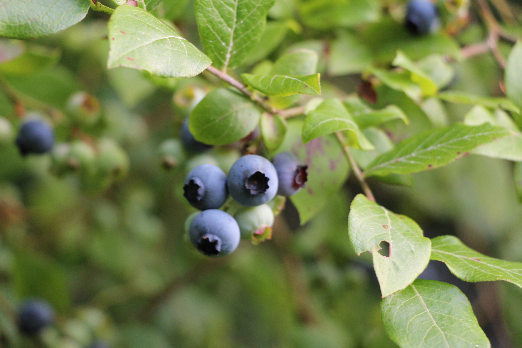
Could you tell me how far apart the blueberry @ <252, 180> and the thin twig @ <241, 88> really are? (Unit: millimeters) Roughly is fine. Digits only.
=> 27
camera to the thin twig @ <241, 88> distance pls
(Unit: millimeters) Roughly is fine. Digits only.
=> 147
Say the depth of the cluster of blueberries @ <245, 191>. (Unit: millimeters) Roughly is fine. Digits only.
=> 141
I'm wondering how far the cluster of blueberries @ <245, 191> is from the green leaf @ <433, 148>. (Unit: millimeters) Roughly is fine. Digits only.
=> 55
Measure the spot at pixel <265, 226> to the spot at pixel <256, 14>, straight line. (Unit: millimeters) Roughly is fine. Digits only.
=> 59
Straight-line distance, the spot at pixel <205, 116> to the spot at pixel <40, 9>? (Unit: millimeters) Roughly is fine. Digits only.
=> 49
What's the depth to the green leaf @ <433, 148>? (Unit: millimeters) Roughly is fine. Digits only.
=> 149
